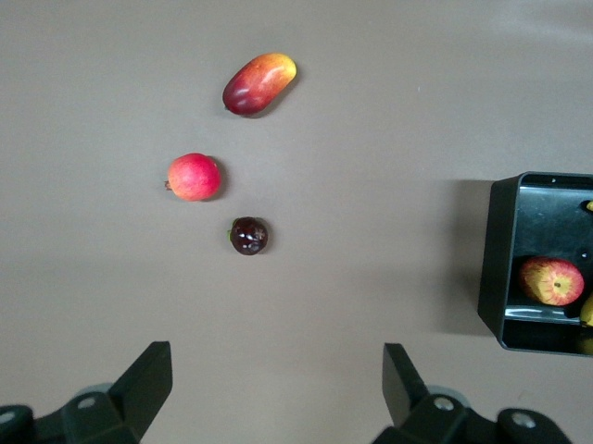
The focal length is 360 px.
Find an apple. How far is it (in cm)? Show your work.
Pixel: (551, 280)
Endpoints: (551, 258), (551, 305)
Apparent span = 305 - 258 = 47 px
Real span ≈ 6.7 cm
Distance from the camera = focal length · real span / apparent span = 360 · 6.7 / 47 = 51.3 cm
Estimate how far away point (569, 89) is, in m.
0.534
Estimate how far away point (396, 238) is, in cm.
58.4
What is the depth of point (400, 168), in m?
0.571
